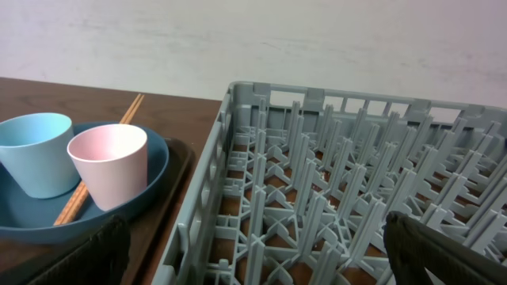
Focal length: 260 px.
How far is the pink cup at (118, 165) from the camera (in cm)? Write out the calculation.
Actual span ≈ 9.0 cm
Edges: (98, 127), (135, 196)
Span in the image = sqrt((135 - 98)^2 + (196 - 127)^2) = 78 px
Distance from the camera = focal length * actual span / span in the image = 260 * 9.0 / 78 = 30.0 cm
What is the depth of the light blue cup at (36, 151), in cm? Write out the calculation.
Actual span ≈ 9.9 cm
Edges: (32, 114), (43, 197)
Span in the image = sqrt((43 - 32)^2 + (197 - 114)^2) = 84 px
Distance from the camera = focal length * actual span / span in the image = 260 * 9.9 / 84 = 30.6 cm
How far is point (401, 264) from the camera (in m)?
0.079
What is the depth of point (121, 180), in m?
0.264
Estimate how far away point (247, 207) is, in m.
0.312
